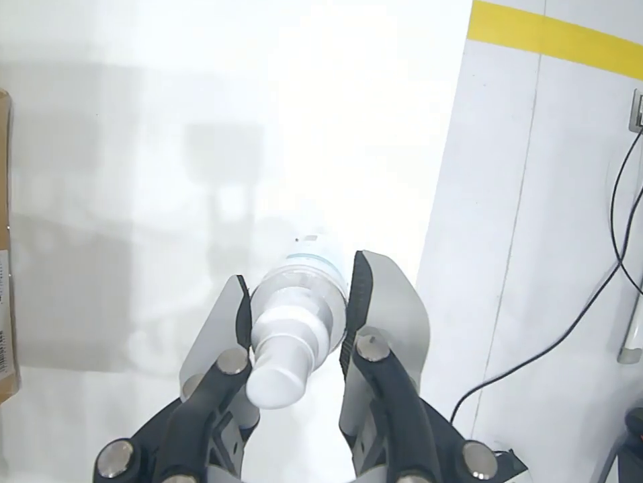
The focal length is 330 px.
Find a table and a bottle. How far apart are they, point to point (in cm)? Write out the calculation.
Table: pixel (226, 76), depth ≈ 22.6 cm
Bottle: pixel (284, 346), depth ≈ 8.6 cm
Gap across the image ≈ 16.4 cm
Depth gap = 22.6 - 8.6 = 14.0 cm
Straight-line distance = √(gap across the image² + depth gap²) = √(16.4² + 14.0²) = 21.6 cm
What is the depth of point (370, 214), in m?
0.251
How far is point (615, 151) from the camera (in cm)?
83.1
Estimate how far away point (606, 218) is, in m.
0.853
